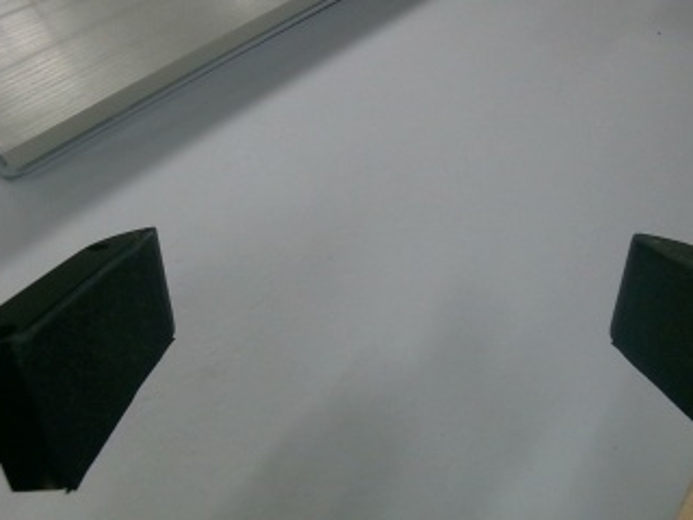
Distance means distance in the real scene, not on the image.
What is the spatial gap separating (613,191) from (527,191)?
36mm

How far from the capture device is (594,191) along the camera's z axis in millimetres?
193

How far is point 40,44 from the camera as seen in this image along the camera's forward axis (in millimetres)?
253

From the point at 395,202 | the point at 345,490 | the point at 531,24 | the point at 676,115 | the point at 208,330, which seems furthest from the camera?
the point at 531,24

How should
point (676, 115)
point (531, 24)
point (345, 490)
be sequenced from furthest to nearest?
point (531, 24), point (676, 115), point (345, 490)

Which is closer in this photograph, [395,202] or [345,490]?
[345,490]

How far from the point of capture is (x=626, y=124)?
0.711 ft

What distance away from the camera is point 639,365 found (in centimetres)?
8.7

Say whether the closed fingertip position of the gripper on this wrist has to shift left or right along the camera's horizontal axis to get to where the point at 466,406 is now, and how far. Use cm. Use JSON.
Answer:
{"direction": "right", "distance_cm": 2.4}

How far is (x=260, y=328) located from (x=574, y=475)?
10.7cm

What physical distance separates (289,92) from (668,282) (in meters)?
0.205

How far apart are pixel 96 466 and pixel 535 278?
0.156 m

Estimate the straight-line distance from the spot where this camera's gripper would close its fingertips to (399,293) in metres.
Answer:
0.059

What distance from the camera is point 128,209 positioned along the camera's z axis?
200 mm

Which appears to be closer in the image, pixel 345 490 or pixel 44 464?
pixel 44 464

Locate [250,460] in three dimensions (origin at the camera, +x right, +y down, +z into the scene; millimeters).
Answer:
(-28, 59, 139)

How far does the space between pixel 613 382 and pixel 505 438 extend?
41 millimetres

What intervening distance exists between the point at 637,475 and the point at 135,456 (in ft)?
0.479

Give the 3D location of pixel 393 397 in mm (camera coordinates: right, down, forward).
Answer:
(15, 43, 147)

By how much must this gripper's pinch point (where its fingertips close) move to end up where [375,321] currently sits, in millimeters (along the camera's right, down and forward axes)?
(-3, 19, 52)

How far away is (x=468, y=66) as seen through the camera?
0.249 meters

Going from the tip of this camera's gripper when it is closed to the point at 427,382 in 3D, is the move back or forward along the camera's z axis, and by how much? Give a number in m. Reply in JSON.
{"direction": "forward", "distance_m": 0.038}

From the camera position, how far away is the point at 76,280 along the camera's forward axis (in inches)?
2.86

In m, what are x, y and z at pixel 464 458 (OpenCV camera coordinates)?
(0.034, 0.058, 0.135)

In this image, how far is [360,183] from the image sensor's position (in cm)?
20.2

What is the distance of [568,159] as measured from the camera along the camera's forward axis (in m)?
0.205

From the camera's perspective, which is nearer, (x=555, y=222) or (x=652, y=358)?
(x=652, y=358)
